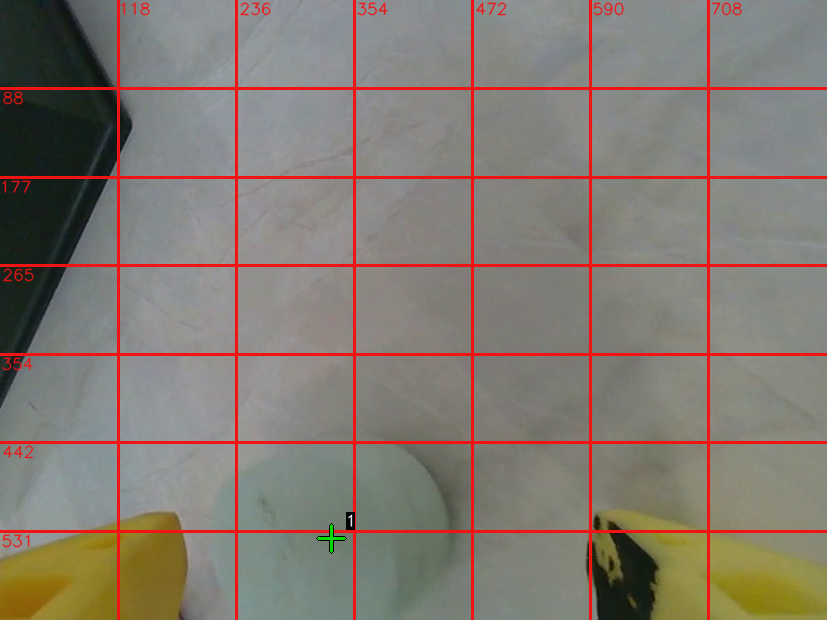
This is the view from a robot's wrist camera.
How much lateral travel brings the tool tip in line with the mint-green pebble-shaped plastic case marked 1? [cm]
Left: 1.0 centimetres.
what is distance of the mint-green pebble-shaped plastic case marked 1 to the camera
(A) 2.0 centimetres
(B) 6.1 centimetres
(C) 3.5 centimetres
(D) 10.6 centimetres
(D) 10.6 centimetres
